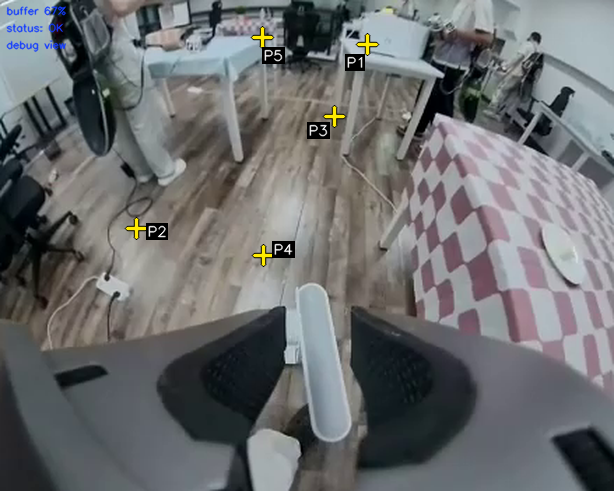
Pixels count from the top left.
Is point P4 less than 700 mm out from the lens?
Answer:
no
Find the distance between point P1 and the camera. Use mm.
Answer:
~944 mm
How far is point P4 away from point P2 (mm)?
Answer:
~844 mm
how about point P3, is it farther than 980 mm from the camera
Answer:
yes
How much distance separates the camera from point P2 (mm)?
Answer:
~1124 mm
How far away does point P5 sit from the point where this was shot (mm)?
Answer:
~1165 mm
